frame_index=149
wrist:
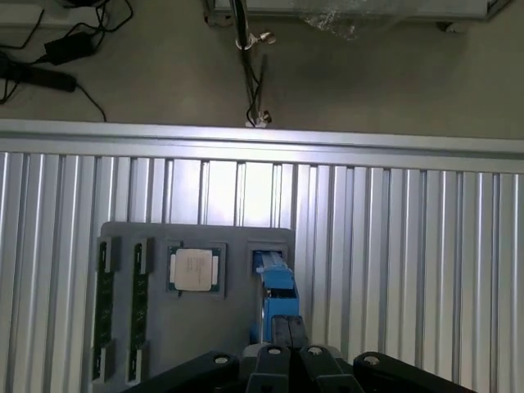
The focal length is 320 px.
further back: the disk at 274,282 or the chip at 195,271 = The chip.
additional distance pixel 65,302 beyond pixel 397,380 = 25.2 centimeters.
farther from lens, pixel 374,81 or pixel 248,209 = Pixel 374,81.
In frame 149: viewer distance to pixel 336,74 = 120.8 centimeters.
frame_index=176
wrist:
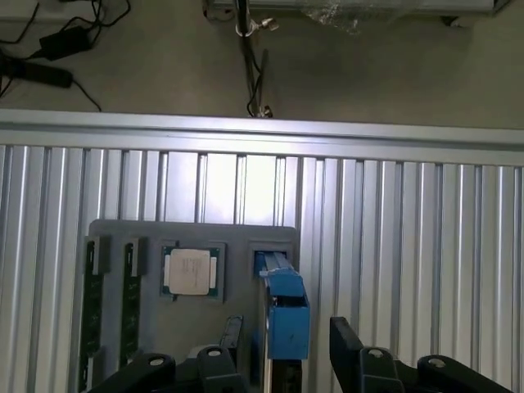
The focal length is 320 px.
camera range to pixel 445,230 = 32.1 centimeters.
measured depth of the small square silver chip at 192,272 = 29.7 centimeters.
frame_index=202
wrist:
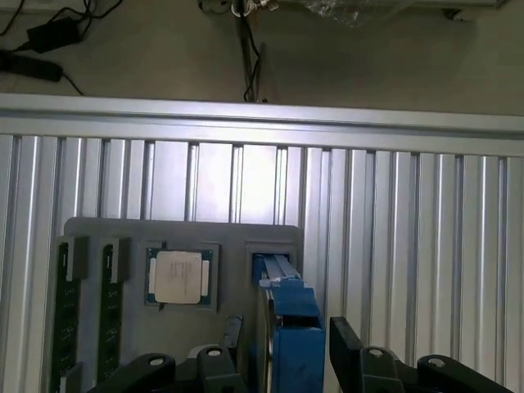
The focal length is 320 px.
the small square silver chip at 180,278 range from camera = 25.9 centimeters.
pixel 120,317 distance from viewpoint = 27.1 centimeters.
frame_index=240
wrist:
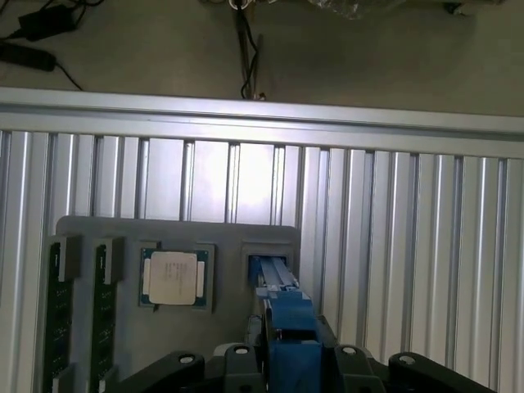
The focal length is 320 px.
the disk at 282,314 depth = 11.3 centimeters.
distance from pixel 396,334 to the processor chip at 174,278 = 19.7 centimeters.
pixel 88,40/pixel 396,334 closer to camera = Pixel 396,334.
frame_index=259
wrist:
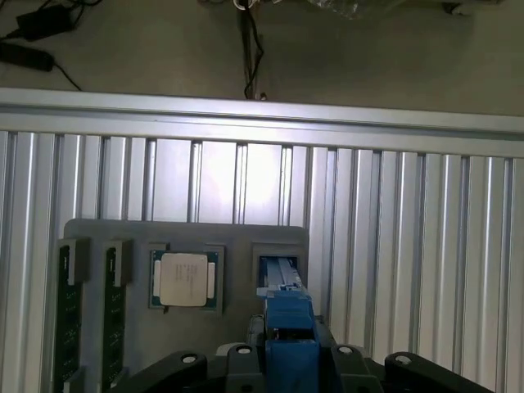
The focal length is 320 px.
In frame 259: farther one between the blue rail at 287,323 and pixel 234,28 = Pixel 234,28.
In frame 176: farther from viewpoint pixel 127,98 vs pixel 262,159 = Pixel 127,98.
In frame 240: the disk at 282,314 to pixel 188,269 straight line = 15.8 centimeters.
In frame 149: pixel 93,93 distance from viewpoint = 120.1 centimeters.
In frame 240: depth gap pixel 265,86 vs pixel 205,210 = 84.0 centimeters.
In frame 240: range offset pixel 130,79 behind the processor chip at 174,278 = 85.4 centimeters.
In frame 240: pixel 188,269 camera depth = 25.6 centimeters.
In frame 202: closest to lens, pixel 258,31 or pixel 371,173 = Pixel 371,173.
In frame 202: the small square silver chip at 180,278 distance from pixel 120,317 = 6.6 centimeters.
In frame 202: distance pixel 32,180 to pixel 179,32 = 104.1 centimeters.
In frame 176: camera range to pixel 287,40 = 118.8 centimeters.
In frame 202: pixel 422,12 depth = 116.7 centimeters.
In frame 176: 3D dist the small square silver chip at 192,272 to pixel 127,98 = 106.5 centimeters.
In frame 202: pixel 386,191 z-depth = 28.8 centimeters.
